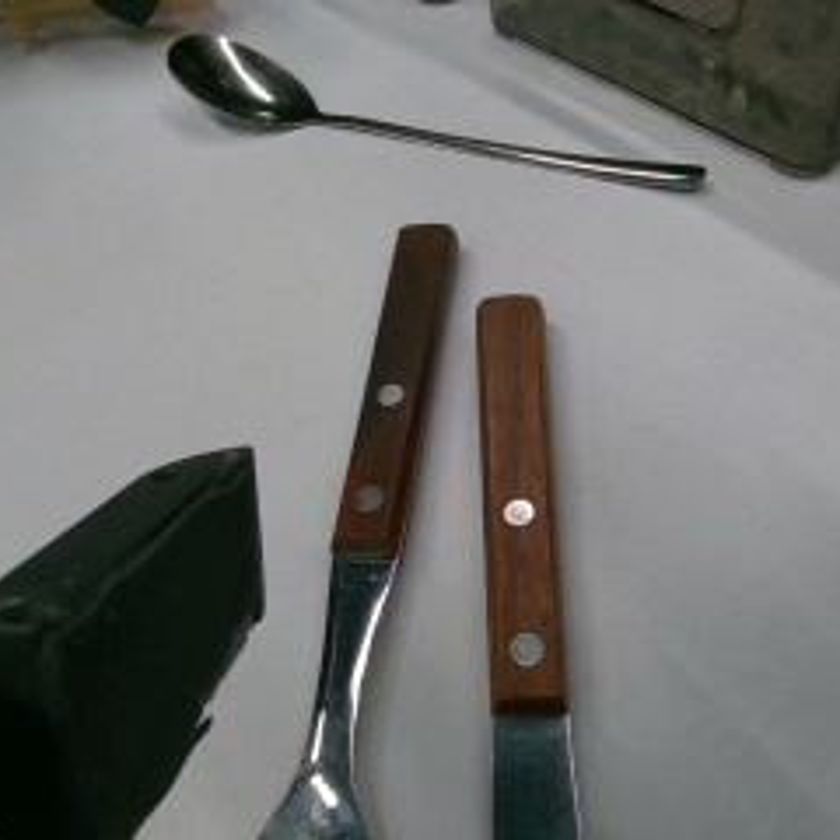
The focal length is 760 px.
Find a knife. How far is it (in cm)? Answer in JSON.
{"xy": [533, 789], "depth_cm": 11.9}
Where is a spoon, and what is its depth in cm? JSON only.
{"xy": [229, 75], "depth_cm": 25.2}
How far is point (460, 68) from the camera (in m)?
0.276
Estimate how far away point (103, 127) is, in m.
0.264
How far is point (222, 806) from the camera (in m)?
0.123
